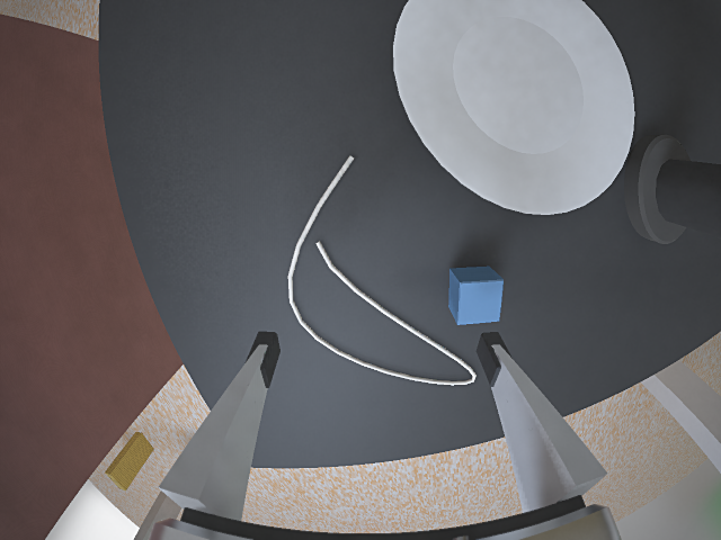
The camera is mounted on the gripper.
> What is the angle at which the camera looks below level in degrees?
Roughly 72 deg
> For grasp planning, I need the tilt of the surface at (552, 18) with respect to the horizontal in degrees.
Roughly 25 deg
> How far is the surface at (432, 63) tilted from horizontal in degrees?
Roughly 26 deg
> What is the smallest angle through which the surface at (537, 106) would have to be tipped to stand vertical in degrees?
Roughly 90 deg
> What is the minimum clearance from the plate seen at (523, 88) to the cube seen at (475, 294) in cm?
Roughly 4.1 cm
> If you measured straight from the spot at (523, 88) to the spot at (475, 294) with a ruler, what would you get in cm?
Roughly 13.8 cm
